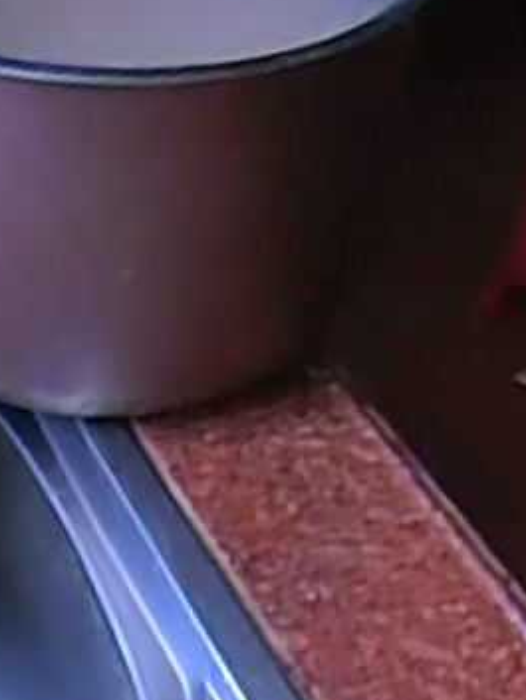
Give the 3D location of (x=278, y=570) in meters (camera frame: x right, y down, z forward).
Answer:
(0.005, 0.076, 0.449)

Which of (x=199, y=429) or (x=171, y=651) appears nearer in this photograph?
(x=171, y=651)

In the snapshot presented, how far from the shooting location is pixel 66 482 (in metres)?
0.487

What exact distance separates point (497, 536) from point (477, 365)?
0.819ft

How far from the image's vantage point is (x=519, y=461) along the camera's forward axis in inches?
74.64

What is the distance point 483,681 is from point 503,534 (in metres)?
1.525

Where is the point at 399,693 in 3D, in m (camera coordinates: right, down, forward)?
(0.044, 0.110, 0.416)

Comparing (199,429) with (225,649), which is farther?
(199,429)

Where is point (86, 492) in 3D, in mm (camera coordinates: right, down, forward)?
(-64, 52, 479)

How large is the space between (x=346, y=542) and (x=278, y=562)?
27 millimetres

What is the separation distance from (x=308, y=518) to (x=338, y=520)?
11mm

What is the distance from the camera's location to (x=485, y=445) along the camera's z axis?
1.888 metres

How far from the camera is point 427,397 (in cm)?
187.0

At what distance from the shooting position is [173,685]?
42.2cm

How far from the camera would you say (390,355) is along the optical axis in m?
1.882

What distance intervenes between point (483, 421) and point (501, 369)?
0.081 meters

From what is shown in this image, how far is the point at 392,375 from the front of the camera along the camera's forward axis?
1.873 m

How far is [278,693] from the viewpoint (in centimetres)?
41.1

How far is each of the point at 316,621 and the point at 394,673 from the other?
0.032 metres

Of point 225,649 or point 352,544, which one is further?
point 352,544

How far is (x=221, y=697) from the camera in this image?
41.4 centimetres
